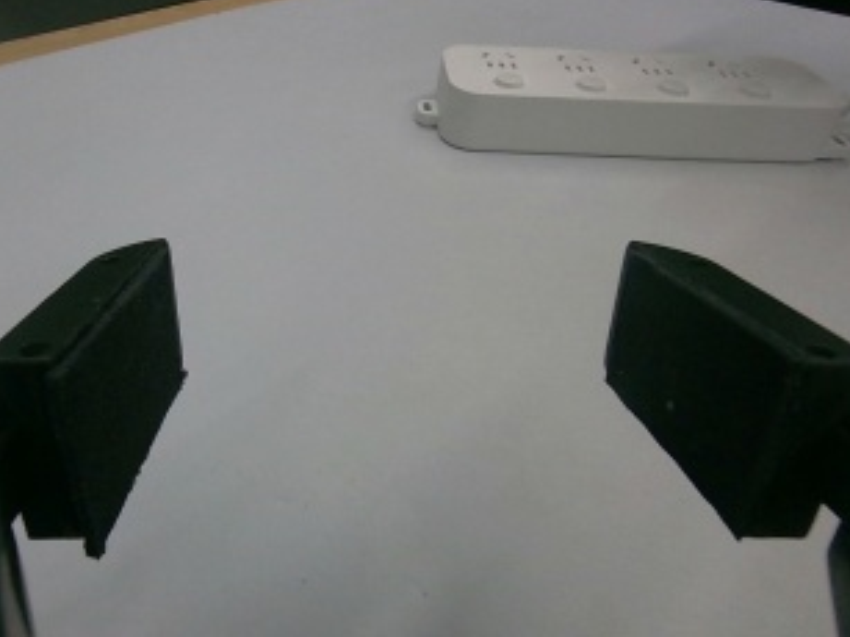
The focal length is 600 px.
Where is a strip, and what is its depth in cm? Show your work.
Pixel: (640, 98)
Edges: (436, 96), (846, 113)
Apparent size = sqrt((846 - 436)^2 + (113 - 96)^2) = 410 px
Real size ≈ 20.6 cm
Distance = focal length * real size / apparent size = 600 * 20.6 / 410 = 30.1 cm
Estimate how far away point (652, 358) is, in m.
0.10
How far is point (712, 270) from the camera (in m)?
0.09
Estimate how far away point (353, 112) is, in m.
0.36
